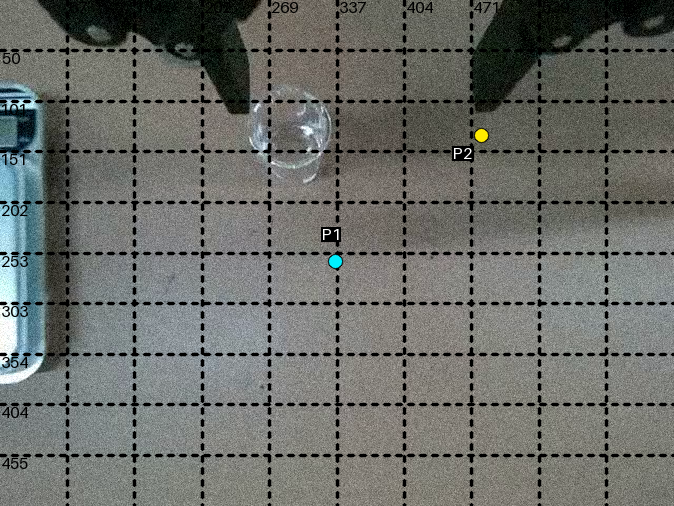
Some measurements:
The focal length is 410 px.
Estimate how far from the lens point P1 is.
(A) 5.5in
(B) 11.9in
B
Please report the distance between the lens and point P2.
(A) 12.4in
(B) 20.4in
A
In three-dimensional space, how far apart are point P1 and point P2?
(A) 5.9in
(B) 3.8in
A
